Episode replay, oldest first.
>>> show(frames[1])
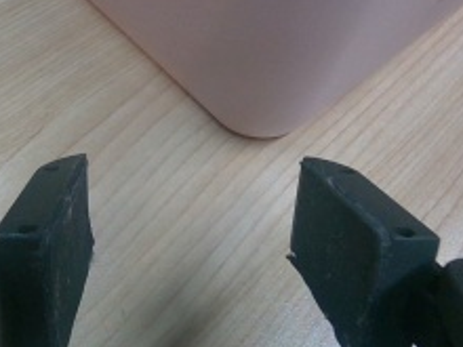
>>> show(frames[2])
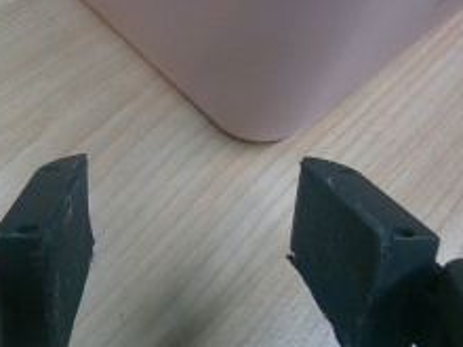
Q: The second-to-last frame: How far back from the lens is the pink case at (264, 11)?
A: It's about 0.119 metres away.
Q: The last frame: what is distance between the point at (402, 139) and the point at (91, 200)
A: About 0.116 metres.
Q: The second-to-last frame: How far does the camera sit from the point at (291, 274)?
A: I'd estimate 0.147 metres.
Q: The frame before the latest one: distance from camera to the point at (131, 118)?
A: 0.165 metres, roughly.
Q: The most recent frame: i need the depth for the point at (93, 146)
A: Around 0.157 metres.
